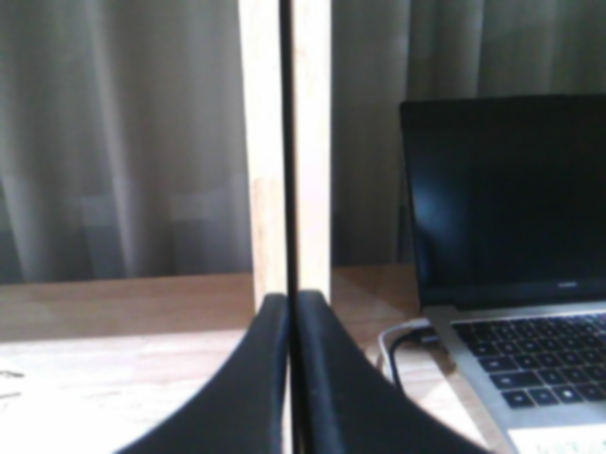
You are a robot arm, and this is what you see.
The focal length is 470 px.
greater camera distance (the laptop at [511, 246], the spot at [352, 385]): the laptop at [511, 246]
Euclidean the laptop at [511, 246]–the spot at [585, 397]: 16.6 cm
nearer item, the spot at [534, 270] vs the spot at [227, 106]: the spot at [534, 270]
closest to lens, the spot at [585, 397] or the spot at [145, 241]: the spot at [585, 397]
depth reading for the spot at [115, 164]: 59.4 cm
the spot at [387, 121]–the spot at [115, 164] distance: 34.8 cm
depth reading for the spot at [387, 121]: 59.0 cm
